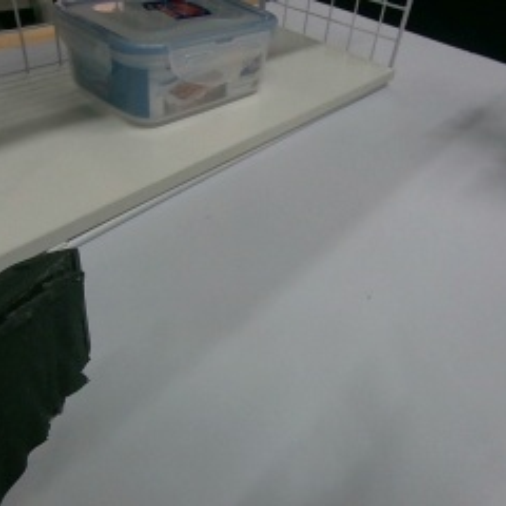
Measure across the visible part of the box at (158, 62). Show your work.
Real size ≈ 12.1 cm
Opposite edges: (72, 62), (262, 62)
Apparent size = 262 − 72 = 190 px
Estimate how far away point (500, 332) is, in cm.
20.9
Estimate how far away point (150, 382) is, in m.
0.17
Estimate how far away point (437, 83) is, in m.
0.44
